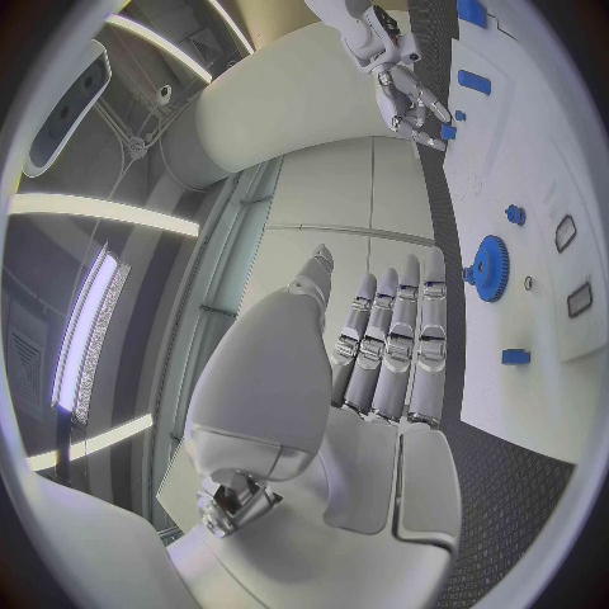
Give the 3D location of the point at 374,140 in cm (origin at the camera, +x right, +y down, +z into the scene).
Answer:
(65.9, -130.1, 126.7)

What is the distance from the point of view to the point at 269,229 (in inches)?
53.65

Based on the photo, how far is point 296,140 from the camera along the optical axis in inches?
48.94

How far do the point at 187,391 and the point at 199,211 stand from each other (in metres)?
1.810

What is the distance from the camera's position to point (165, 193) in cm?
147.1

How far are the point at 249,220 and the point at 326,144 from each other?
47.13 inches

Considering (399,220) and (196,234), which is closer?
(399,220)

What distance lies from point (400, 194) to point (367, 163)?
1.282 ft

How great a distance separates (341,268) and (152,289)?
6.434ft

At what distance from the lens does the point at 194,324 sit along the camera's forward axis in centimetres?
187.5

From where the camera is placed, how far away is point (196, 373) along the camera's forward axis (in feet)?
5.963

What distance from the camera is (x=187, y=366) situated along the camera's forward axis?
1.830 m

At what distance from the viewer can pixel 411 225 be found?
103.6 cm

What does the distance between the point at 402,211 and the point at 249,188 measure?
6.705ft

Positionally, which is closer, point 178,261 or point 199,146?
point 199,146

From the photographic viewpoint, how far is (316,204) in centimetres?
128.0

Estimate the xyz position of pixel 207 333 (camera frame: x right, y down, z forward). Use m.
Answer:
(-1.214, 0.236, 1.897)

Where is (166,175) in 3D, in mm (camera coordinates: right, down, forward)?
(-1661, -1274, 1408)

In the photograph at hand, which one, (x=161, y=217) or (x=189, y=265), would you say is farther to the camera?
(x=189, y=265)

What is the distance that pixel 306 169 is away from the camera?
4.574 feet

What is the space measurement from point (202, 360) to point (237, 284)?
873 millimetres
